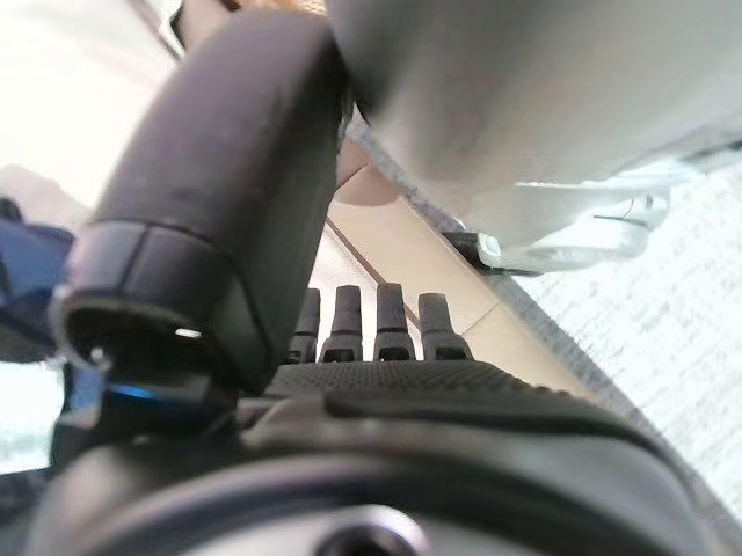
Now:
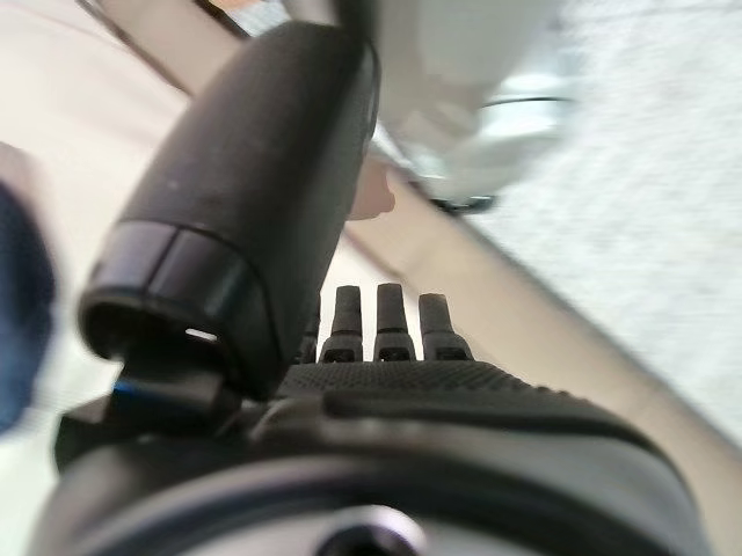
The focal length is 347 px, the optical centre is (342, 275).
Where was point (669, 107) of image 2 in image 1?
[726, 206]
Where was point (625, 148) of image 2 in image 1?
[675, 241]
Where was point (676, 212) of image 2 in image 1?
[719, 313]
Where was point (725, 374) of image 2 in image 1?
out of view
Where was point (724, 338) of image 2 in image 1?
out of view
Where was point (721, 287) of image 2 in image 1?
out of view
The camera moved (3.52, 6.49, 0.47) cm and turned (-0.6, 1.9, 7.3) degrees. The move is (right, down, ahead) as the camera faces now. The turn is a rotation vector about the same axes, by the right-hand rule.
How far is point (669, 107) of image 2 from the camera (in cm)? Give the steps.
Match in image 1: (726, 206)
Lens distortion: small
Corrected for the turn = (726, 206) rotated by (0.6, -1.9, -7.3) degrees = (691, 159)
Parallax in y = 159 − 107 = 52 px
Pixels from centre = 159 − 275 = -116 px
Depth = (focal length × move down − pixels from centre × move ahead) ÷ parallax = (347 × 6.49 − (-116) × 0.47) ÷ 52 = (2252.03 − (-54.52)) ÷ 52 = 2306.55 ÷ 52 = 44.4 cm
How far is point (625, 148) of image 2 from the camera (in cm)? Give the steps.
Match in image 1: (675, 241)
Lens distortion: small
Corrected for the turn = (675, 241) rotated by (0.6, -1.9, -7.3) degrees = (647, 198)
Parallax in y = 198 − 148 = 50 px
Pixels from centre = 198 − 275 = -77 px
Depth = (focal length × move down − pixels from centre × move ahead) ÷ parallax = (347 × 6.49 − (-77) × 0.47) ÷ 50 = (2252.03 − (-36.19)) ÷ 50 = 2288.22 ÷ 50 = 45.8 cm
